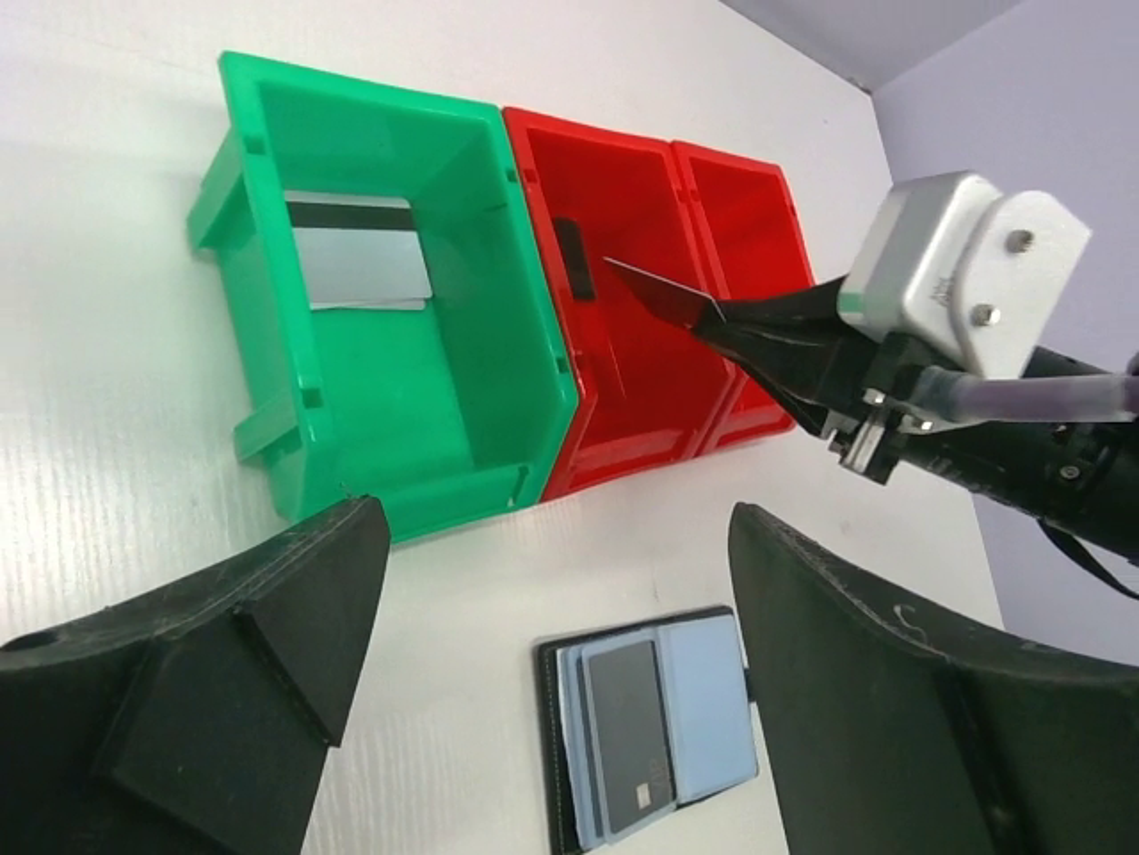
[INFO] the dark grey credit card end-to-end length: 87 mm
[INFO] estimated width of the green bin: 127 mm
[INFO] the green bin measured length: 182 mm
[INFO] range the dark grey credit card seen at (627, 702) to the green bin seen at (436, 408): 183 mm
[INFO] viewer distance to the dark grey credit card: 367 mm
